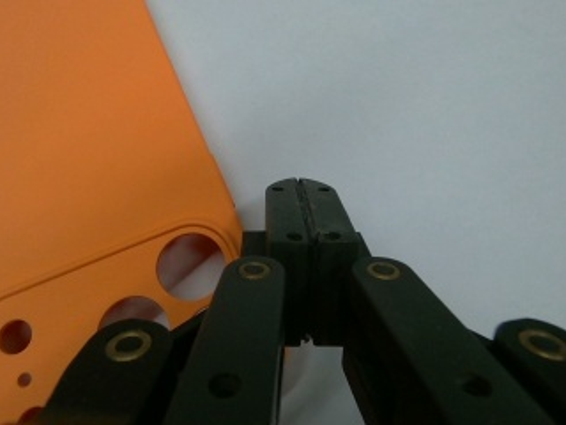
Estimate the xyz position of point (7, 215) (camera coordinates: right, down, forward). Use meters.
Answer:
(-0.076, 0.001, 0.104)

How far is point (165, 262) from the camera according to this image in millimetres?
101

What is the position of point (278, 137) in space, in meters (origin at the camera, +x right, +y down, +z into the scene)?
(-0.002, -0.025, 0.126)

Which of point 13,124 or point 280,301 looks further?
point 13,124

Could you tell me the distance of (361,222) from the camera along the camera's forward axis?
11.8cm

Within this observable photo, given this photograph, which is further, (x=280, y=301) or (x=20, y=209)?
(x=20, y=209)

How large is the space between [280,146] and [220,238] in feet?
0.132

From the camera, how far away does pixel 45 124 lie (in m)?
0.111

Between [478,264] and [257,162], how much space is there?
74 mm

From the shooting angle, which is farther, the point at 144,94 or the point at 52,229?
the point at 144,94

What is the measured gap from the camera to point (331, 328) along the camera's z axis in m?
0.080

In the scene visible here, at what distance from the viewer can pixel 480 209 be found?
122 millimetres

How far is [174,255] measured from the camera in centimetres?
10.2

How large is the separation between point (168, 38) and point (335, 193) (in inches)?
3.51

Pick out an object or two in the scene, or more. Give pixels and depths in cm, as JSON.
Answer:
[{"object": "case", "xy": [64, 151], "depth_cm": 10.7}]

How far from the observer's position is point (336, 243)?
0.248 ft

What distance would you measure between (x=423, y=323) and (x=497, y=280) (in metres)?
0.071

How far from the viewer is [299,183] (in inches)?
4.02
